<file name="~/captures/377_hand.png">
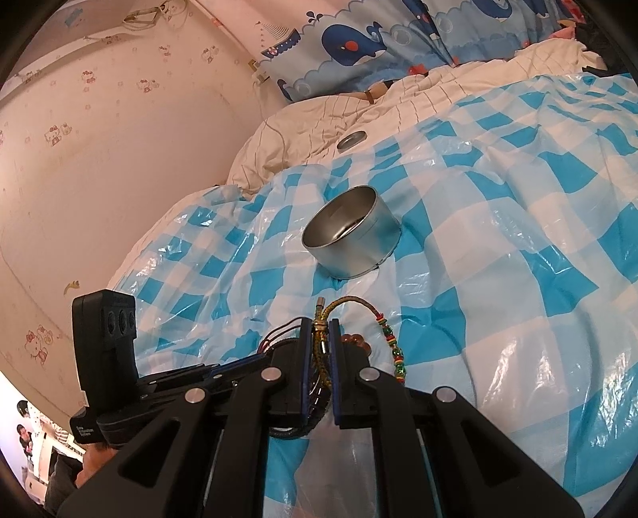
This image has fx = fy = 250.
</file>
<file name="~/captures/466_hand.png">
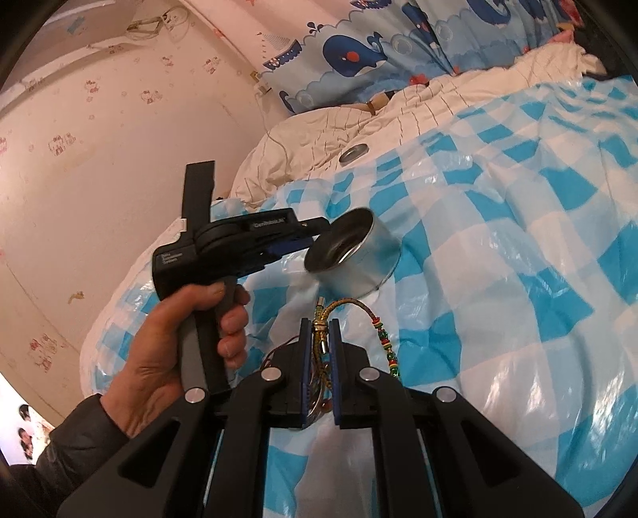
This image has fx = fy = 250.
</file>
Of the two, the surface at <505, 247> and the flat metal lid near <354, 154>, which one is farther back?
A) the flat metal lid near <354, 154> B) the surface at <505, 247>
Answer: A) the flat metal lid near <354, 154>
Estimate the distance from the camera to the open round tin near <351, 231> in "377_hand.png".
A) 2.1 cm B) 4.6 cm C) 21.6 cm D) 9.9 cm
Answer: C) 21.6 cm
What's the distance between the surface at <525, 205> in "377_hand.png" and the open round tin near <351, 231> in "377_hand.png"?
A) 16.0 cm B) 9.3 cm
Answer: A) 16.0 cm
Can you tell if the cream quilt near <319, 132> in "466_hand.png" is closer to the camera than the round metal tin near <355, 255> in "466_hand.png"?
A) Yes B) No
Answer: B) No
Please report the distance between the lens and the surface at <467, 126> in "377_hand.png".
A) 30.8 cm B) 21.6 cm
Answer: A) 30.8 cm
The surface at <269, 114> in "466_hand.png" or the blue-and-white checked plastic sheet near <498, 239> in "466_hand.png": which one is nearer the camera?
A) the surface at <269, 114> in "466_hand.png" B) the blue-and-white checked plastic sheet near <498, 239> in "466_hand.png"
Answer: B) the blue-and-white checked plastic sheet near <498, 239> in "466_hand.png"
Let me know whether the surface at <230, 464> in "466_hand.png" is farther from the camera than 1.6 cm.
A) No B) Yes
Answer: B) Yes
